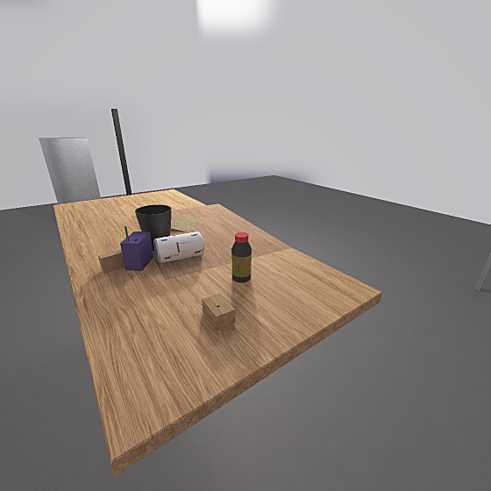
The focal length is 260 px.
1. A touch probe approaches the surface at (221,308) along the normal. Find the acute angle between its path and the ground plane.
Roughly 90°.
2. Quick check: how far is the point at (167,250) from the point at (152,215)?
Roughly 109 mm.
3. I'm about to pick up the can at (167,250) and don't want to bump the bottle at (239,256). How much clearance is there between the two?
Roughly 117 mm.
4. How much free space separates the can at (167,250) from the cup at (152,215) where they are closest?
Roughly 27 mm.
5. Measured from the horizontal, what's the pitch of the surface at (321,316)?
Roughly 0°.
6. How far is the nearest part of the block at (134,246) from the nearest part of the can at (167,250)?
Roughly 8 mm.
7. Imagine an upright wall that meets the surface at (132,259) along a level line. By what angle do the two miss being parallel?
Roughly 0°.
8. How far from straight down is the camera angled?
Roughly 65°.
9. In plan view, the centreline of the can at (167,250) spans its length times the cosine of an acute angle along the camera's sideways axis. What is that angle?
Roughly 27°.
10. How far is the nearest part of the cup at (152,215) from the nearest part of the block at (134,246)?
Roughly 21 mm.
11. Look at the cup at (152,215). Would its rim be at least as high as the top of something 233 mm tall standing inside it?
No.
